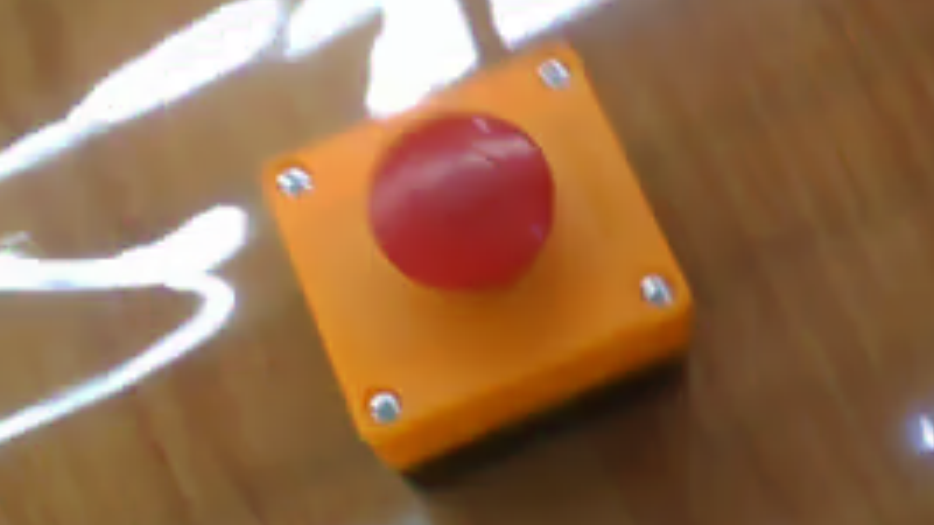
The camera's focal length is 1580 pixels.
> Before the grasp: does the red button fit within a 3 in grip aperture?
yes
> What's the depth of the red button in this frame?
12.4 in
